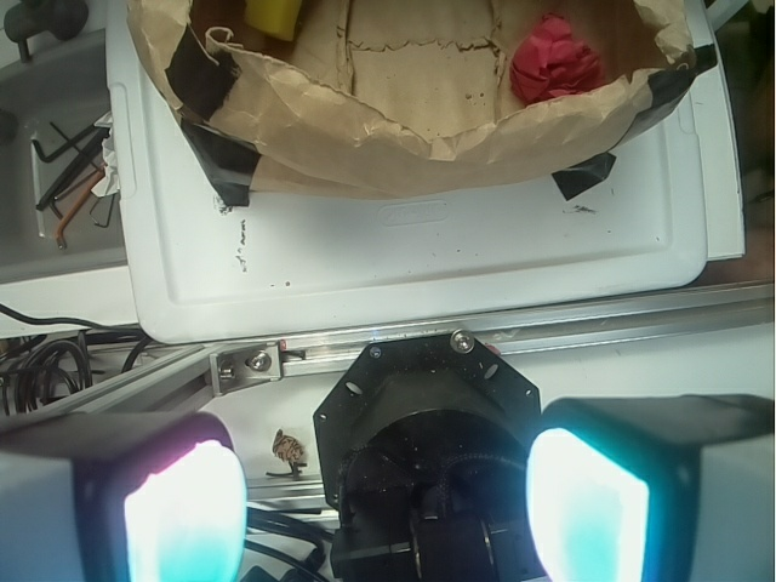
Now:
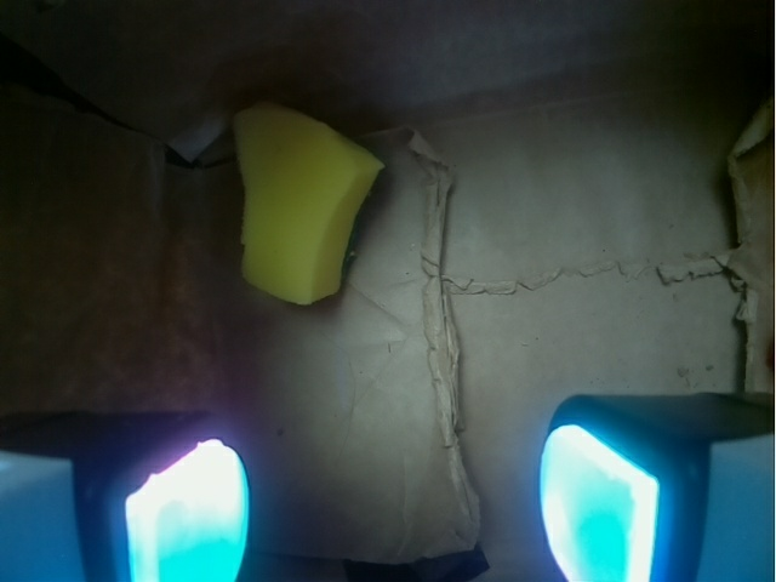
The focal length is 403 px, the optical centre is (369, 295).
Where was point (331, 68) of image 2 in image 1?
out of view
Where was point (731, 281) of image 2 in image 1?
[493, 50]
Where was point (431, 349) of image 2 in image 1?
[339, 73]
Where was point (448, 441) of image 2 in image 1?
[344, 124]
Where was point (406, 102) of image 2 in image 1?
out of view
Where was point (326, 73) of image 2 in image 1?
out of view
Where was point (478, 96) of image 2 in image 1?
out of view
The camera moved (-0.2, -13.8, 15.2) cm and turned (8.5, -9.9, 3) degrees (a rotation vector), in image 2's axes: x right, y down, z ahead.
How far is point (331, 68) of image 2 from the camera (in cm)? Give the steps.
Match in image 1: out of view, so can't triangulate
Depth by eye ≈ 14.8 cm
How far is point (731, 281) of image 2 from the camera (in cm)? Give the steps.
Match in image 1: (493, 50)
Lens distortion: too large to triangulate
Depth by eye ≈ 14.0 cm
